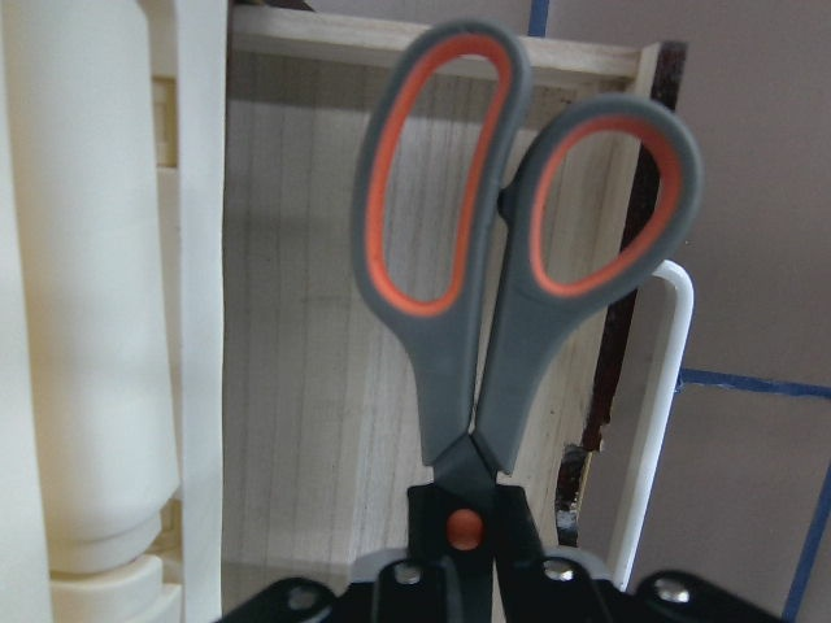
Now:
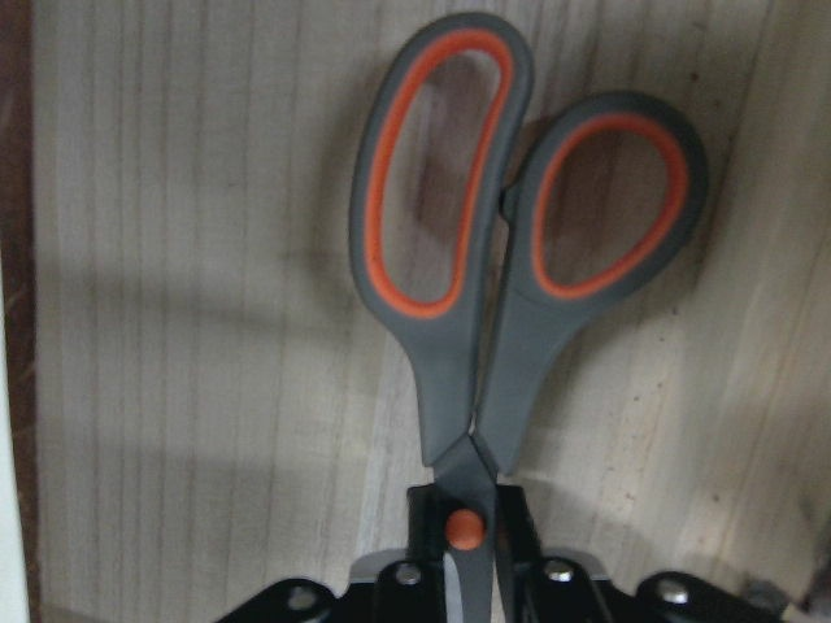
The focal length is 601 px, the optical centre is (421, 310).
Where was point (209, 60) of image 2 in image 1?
[255, 186]
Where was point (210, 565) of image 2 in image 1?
[257, 501]
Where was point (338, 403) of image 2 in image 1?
[340, 386]
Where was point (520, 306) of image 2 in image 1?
moved
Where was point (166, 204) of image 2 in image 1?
[226, 272]
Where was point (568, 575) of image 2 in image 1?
on the gripper
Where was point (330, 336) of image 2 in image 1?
[334, 346]
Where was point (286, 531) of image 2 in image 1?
[309, 472]
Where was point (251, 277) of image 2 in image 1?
[283, 313]
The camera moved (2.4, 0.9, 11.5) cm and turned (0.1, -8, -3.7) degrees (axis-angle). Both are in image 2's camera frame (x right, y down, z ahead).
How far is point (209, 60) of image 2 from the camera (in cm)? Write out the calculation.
In image 1: (255, 186)
Lens distortion: small
Corrected for the turn = (255, 186) rotated by (-0.1, 8, 3.7) degrees = (350, 183)
Disparity in x = 350 - 209 = 141 px
Pixels from centre = 350 - 421 = -71 px
Depth = (focal length * move right - pixels from centre * move ahead) / disparity = (601 * 2.4 - (-71) * 11.5) / 141 = (1442.4 - (-816.5)) / 141 = 2258.9 / 141 = 16.0 cm
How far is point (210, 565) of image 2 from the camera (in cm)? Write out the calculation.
In image 1: (257, 501)
Lens distortion: small
Corrected for the turn = (257, 501) rotated by (-0.1, 8, 3.7) degrees = (333, 489)
Disparity in x = 333 - 210 = 123 px
Pixels from centre = 333 - 421 = -88 px
Depth = (focal length * move right - pixels from centre * move ahead) / disparity = (601 * 2.4 - (-88) * 11.5) / 123 = (1442.4 - (-1012)) / 123 = 2454.4 / 123 = 20.0 cm
